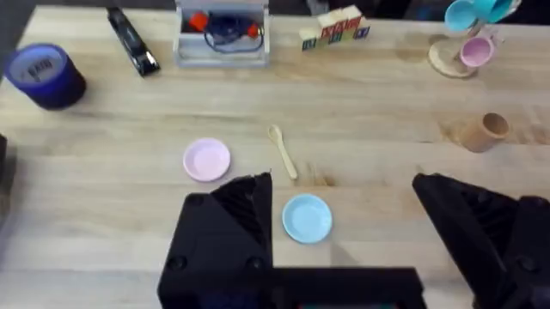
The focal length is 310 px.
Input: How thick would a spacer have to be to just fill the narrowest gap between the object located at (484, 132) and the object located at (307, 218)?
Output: 28.3 centimetres
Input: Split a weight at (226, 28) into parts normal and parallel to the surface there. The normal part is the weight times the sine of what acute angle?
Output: 87 deg
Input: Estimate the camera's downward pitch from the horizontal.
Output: 64 deg
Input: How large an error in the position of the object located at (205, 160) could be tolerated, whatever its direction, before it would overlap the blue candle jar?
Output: 23.0 centimetres
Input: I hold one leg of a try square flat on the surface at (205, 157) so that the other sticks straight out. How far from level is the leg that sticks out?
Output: 89 deg
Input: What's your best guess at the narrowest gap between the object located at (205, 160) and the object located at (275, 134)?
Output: 8.0 centimetres
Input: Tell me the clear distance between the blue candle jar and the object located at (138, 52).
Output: 8.9 centimetres
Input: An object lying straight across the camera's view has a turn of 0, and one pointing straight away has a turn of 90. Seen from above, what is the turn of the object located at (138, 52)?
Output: 53 deg
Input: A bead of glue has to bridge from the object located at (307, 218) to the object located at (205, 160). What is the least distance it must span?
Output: 11.6 centimetres
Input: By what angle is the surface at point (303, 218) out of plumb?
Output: 88 deg
